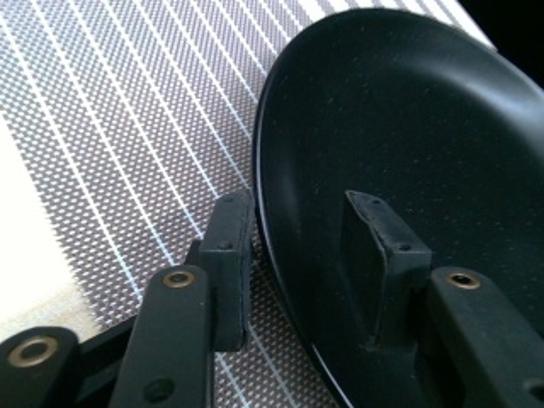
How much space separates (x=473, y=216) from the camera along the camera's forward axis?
0.167 meters

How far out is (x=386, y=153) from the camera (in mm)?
164

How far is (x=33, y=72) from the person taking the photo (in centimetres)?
12.4

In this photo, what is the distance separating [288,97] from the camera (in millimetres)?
130

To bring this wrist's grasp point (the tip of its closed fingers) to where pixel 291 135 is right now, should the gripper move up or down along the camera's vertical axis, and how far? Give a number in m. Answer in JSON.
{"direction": "up", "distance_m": 0.032}

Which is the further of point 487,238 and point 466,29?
point 466,29

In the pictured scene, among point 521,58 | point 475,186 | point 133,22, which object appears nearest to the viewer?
point 133,22

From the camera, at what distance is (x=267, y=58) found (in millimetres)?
172

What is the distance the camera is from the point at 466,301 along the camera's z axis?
6.3 cm

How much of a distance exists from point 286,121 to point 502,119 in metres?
0.129

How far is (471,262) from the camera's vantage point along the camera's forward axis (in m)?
0.155

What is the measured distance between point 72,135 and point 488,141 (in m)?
0.186

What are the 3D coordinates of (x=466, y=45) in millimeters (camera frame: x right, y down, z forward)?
(97, -79, 184)

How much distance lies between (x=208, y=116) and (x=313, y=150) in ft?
0.143

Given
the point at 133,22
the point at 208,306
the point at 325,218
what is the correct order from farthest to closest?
1. the point at 133,22
2. the point at 325,218
3. the point at 208,306

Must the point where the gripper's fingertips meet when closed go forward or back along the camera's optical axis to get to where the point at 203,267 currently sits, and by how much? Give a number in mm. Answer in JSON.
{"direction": "back", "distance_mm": 38}

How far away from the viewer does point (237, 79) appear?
6.25 inches

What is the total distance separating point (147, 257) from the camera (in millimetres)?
114

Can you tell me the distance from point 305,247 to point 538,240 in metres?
0.126

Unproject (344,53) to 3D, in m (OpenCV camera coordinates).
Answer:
(0.031, -0.066, 0.162)

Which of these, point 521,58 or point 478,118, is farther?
point 521,58

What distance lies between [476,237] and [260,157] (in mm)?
114

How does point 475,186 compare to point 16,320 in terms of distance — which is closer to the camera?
point 16,320

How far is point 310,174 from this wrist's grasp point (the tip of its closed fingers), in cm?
2.7

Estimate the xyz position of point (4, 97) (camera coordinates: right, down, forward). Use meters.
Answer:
(-0.086, -0.034, 0.117)

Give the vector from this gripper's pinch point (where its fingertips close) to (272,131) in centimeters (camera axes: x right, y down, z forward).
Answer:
(-0.8, -3.1, 0.5)

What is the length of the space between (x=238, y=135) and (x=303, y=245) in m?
0.058
